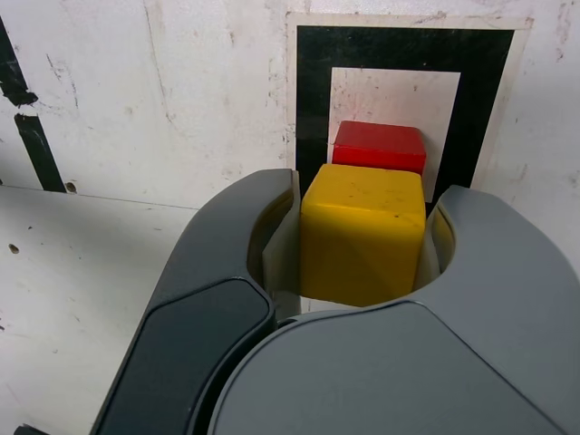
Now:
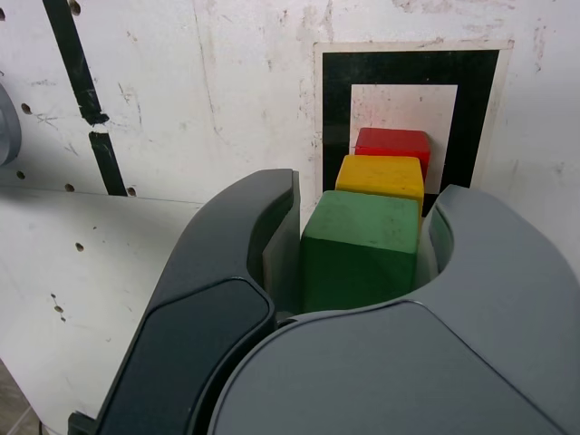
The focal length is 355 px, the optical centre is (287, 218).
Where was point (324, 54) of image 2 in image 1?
[299, 28]
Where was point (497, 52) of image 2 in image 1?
[511, 32]
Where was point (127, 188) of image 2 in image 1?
[65, 183]
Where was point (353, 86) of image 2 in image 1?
[334, 69]
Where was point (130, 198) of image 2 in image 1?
[70, 195]
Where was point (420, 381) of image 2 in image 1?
on the gripper
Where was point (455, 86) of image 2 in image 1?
[457, 74]
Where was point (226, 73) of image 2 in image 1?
[178, 48]
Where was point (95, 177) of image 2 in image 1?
[26, 168]
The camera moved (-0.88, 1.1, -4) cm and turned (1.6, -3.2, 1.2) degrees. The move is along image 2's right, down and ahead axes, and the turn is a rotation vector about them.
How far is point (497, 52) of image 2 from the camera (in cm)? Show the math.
In image 1: (511, 32)
Lens distortion: small
Corrected for the turn = (511, 32) rotated by (-1.6, 3.2, -1.2) degrees = (532, 33)
Shift in x = 532 - 497 = 35 px
Pixels from centre = 532 - 287 = 245 px
Depth = (focal length * move right - pixels from centre * move ahead) / shift = (355 * (-0.88) - 245 * (-4)) / 35 = (-312.4 - (-980)) / 35 = 667.6 / 35 = 19.1 cm
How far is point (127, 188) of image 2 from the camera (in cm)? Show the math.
In image 1: (65, 183)
Lens distortion: small
Corrected for the turn = (65, 183) rotated by (-1.6, 3.2, -1.2) degrees = (92, 198)
Shift in x = 92 - 127 = -35 px
Pixels from centre = 92 - 287 = -195 px
Depth = (focal length * move right - pixels from centre * move ahead) / shift = (355 * (-0.88) - (-195) * (-4)) / (-35) = (-312.4 - 780) / (-35) = -1092.4 / (-35) = 31.2 cm
